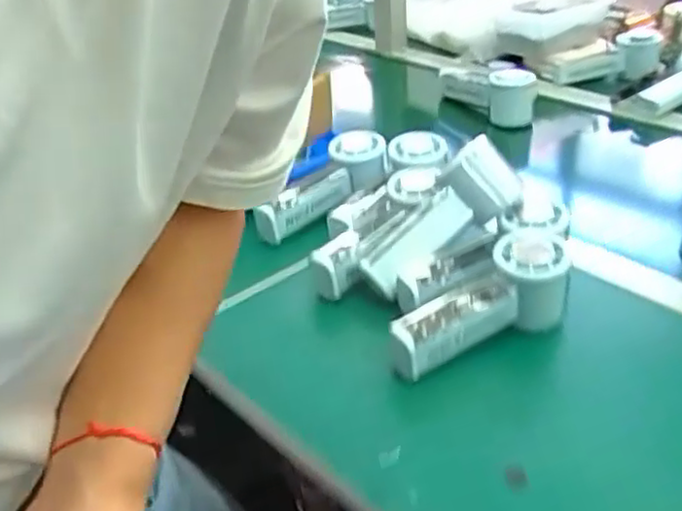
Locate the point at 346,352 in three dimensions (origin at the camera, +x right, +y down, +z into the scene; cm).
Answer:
(0.5, 7.9, 57.7)

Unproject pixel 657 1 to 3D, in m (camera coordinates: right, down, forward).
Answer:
(1.004, -0.808, 2.233)

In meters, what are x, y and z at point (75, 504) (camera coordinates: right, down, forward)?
(-0.111, 0.104, 0.300)

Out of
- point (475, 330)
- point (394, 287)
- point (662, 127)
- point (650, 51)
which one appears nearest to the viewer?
point (475, 330)

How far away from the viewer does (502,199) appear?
575 millimetres

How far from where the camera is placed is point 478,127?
912 mm

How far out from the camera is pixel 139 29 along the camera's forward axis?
0.232m

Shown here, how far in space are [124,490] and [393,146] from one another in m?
0.470

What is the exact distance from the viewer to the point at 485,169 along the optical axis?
57.3 centimetres

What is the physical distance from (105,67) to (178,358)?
0.180 m

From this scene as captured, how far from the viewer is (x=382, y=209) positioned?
647mm

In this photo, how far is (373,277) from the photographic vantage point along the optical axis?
587 millimetres

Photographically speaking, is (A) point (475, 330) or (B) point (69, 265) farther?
(A) point (475, 330)

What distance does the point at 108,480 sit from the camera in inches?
12.31

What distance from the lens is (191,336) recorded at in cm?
37.8

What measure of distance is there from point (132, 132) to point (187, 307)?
154 mm

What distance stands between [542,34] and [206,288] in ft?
2.608

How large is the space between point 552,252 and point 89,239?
37.1 cm

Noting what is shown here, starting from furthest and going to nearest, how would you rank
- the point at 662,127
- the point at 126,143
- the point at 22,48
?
the point at 662,127 → the point at 126,143 → the point at 22,48

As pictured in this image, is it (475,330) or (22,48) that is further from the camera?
(475,330)

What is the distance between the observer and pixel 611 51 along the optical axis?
971mm

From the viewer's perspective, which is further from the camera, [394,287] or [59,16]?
[394,287]

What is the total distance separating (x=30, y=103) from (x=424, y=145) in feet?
1.688
